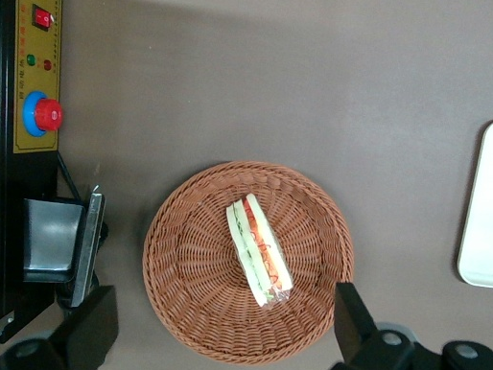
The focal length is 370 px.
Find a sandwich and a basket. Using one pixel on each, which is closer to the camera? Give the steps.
Sandwich: at (260, 252), depth ≈ 46.6 cm
Basket: at (189, 258), depth ≈ 55.6 cm
Compare the depths: 46.6 < 55.6
Closer to the camera: sandwich
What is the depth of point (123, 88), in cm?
54.6
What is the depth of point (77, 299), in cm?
48.1
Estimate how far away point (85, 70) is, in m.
0.541
